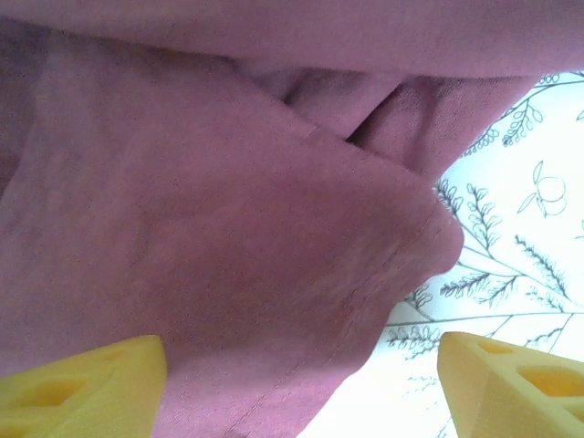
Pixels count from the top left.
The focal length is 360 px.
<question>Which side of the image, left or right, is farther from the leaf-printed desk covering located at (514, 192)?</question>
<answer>Left.</answer>
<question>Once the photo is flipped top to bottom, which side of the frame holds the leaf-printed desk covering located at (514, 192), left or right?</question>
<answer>Right.</answer>
